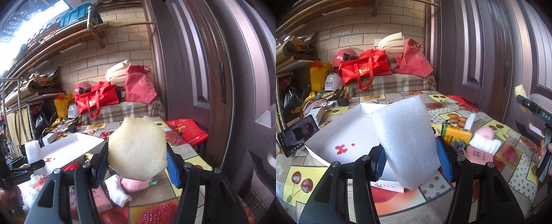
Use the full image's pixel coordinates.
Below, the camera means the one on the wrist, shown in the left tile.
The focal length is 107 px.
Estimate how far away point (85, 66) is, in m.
1.108
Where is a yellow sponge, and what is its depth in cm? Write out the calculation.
Location: (137, 148)
Endpoints: (107, 150), (166, 147)
Size in pixels = sqrt((166 - 107)**2 + (150 - 147)**2) = 59 px
True size ~ 6.1 cm
Distance = focal length * true size / size in pixels = 107 * 6.1 / 59 = 11.1 cm
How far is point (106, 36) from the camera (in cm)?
103.0
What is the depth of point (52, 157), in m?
0.341
